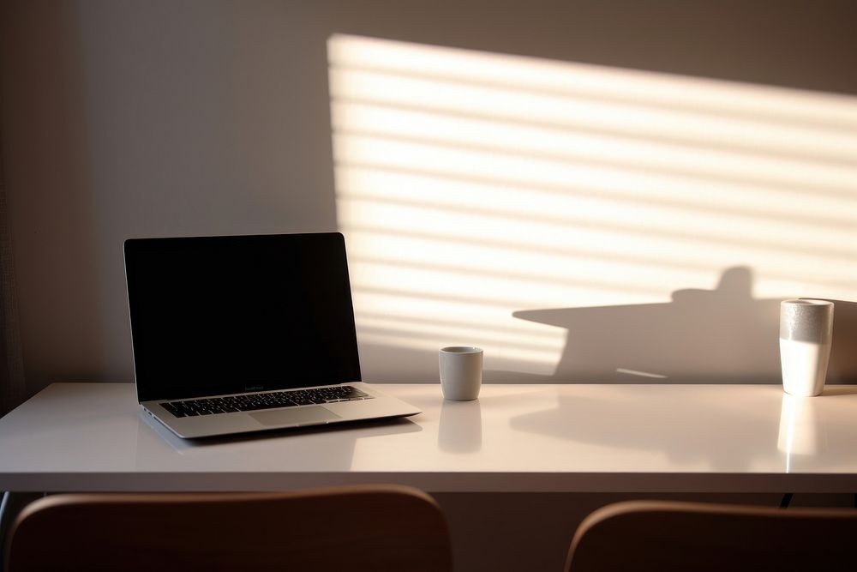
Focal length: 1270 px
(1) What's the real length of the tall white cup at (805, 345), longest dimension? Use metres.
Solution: 0.13
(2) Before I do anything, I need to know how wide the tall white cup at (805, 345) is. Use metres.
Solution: 0.07
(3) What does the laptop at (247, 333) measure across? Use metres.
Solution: 0.27
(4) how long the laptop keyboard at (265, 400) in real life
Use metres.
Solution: 0.27
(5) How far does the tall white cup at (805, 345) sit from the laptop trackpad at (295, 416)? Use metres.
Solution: 0.70
